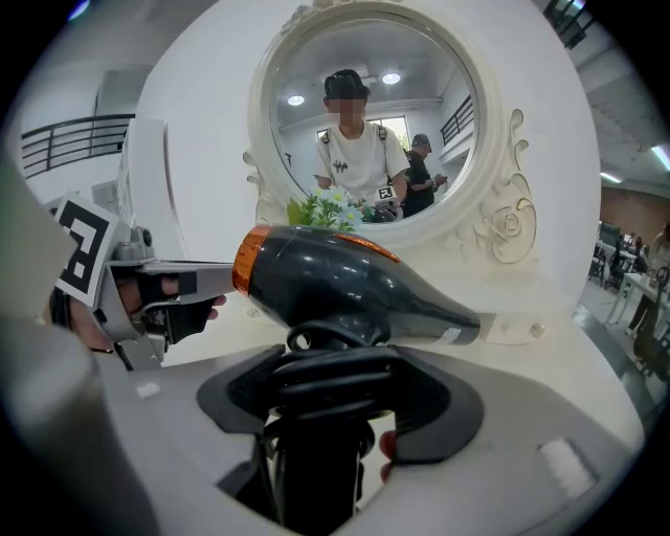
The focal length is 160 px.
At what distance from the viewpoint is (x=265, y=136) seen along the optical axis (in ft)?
0.936

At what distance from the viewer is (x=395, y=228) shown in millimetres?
282

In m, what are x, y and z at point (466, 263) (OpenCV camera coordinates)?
(0.269, -0.009, 0.267)

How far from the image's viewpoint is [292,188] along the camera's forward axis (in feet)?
1.035

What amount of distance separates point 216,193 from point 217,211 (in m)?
0.062

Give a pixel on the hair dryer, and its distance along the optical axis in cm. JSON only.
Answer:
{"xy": [344, 289], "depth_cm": 9.8}

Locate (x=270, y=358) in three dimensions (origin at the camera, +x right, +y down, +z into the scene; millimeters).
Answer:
(-39, 56, 85)

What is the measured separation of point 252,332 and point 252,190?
1.169 feet

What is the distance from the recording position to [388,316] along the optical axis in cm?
10.2

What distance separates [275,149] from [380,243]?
322 millimetres

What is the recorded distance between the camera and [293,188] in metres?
0.317

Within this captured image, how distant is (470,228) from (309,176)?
0.352 m

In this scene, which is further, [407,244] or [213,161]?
[213,161]

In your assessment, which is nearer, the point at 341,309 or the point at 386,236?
the point at 341,309

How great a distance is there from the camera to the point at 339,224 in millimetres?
232

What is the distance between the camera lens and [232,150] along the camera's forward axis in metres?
0.327

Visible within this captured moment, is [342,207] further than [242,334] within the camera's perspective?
No

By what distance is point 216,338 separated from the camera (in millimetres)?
321
